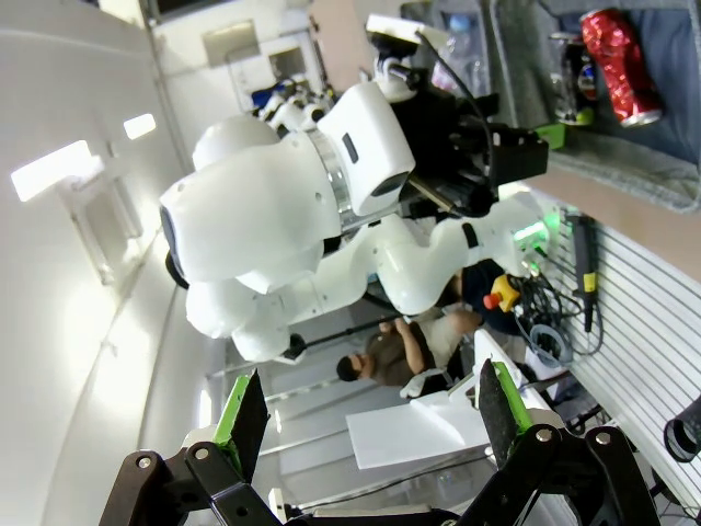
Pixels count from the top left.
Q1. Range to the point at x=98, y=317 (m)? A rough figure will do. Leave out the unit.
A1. 2.1

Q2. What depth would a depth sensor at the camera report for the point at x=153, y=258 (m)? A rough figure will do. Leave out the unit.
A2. 3.2

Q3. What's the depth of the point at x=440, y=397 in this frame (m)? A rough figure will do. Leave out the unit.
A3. 1.2

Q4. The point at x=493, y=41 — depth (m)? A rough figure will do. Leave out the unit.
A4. 0.5

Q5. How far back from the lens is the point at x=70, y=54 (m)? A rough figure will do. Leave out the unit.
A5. 2.2

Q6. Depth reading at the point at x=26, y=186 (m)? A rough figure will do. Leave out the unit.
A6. 1.6

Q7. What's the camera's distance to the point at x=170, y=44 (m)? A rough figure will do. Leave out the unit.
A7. 4.6

